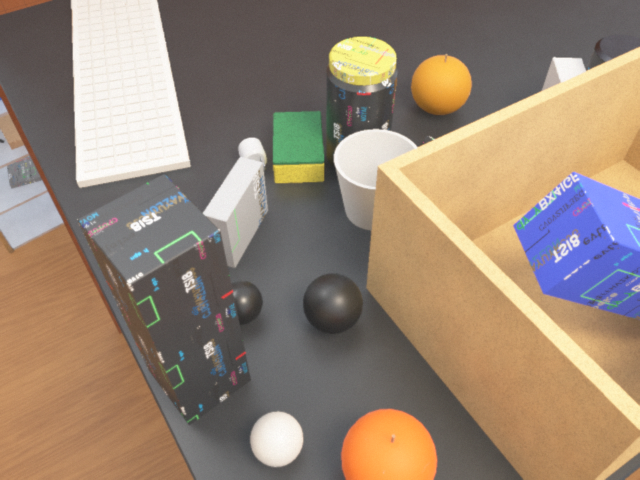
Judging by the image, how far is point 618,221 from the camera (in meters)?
0.45

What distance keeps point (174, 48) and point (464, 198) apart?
20.94 inches

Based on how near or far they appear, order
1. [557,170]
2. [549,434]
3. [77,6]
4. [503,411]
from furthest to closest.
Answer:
[77,6]
[557,170]
[503,411]
[549,434]

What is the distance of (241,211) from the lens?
0.61 metres

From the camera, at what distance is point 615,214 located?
45.1cm

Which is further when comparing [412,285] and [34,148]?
[34,148]

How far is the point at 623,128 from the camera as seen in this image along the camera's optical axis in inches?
26.36

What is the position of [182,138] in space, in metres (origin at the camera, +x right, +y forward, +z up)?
(-0.169, 0.744, 0.125)

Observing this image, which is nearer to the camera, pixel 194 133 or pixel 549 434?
pixel 549 434

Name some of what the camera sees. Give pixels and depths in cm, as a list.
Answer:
- charger (252, 150): 70.1 cm
- box (239, 207): 60.0 cm

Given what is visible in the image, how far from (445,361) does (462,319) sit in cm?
7.3

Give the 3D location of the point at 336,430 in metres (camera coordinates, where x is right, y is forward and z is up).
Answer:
(0.014, 0.522, -0.164)

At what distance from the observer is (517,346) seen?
42.0cm

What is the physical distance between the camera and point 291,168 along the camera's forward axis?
27.31 inches

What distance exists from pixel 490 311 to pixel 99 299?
4.904ft

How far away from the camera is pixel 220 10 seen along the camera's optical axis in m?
0.96

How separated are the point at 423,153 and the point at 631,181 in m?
0.35

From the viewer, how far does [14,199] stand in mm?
1761
